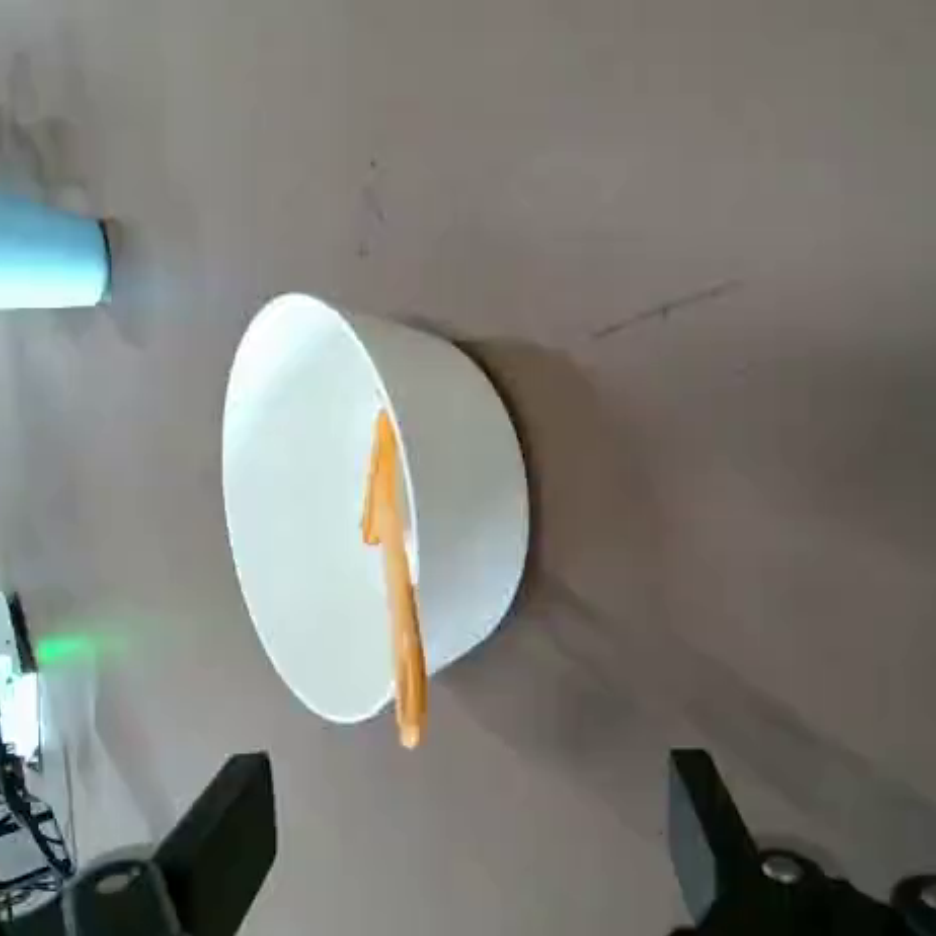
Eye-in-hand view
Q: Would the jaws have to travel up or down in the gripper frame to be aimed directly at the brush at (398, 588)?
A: up
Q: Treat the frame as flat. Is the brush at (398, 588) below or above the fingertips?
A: above
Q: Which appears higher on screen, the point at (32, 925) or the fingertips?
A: the fingertips
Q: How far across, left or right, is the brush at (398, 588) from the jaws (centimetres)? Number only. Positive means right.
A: -2.0
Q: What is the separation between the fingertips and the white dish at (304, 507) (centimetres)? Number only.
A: 13.4
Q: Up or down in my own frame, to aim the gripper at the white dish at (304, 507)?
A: up
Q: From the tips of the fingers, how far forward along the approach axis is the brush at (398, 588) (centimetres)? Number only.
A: 3.1
